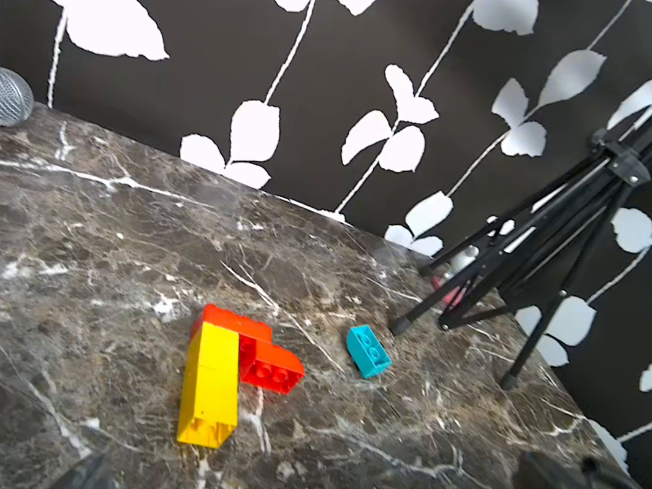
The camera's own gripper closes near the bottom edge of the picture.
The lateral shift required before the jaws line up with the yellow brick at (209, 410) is 2.6 inches left.
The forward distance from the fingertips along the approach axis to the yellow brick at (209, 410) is 5.5 inches.
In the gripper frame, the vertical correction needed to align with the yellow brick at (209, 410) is 5.4 inches down.
